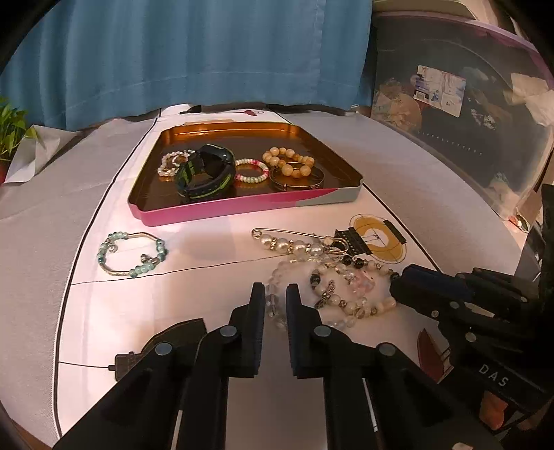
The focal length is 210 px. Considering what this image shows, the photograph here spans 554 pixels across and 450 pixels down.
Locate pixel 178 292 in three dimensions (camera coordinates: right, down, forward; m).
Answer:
(-0.062, 0.037, 0.125)

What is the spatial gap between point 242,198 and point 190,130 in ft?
0.849

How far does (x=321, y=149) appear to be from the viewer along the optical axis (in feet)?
0.976

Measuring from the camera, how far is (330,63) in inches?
17.70

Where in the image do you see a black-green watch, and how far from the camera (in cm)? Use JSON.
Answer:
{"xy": [204, 171], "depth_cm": 22.3}

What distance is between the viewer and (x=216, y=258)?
0.484 feet

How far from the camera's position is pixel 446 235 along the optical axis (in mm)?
196

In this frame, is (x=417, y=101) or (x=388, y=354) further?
(x=417, y=101)

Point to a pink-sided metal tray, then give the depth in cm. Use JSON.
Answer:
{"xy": [242, 207], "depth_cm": 18.1}

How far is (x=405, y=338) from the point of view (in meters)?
0.111

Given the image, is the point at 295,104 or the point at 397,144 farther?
the point at 295,104

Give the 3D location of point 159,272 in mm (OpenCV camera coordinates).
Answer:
(-82, 26, 133)

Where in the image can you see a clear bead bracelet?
(277,301)

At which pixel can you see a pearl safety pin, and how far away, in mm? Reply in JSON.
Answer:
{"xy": [294, 242], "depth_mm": 162}

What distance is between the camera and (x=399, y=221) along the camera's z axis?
20.4cm

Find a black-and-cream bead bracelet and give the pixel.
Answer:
(353,290)

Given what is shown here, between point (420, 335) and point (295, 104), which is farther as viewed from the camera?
point (295, 104)

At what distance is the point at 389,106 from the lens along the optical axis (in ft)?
1.696

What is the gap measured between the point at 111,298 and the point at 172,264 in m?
0.054

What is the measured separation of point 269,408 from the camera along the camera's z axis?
81mm

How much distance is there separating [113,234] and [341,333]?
7.30 inches

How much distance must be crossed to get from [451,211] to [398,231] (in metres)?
0.152

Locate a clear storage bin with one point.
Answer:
[467,114]
